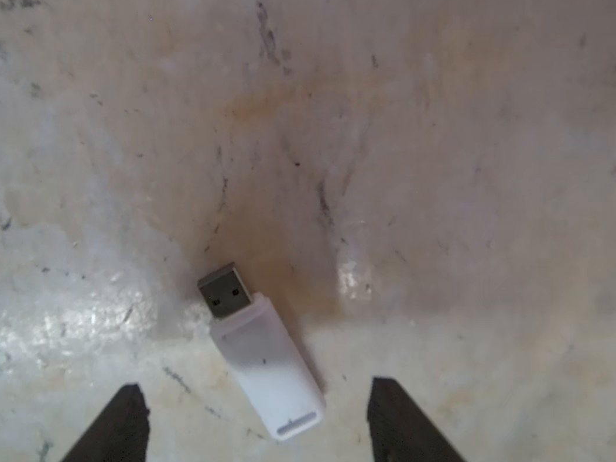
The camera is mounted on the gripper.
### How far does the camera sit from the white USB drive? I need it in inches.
4.4 inches, roughly.

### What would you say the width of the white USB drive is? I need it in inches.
0.8 inches

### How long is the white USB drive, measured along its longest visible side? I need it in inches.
That's around 2.2 inches.

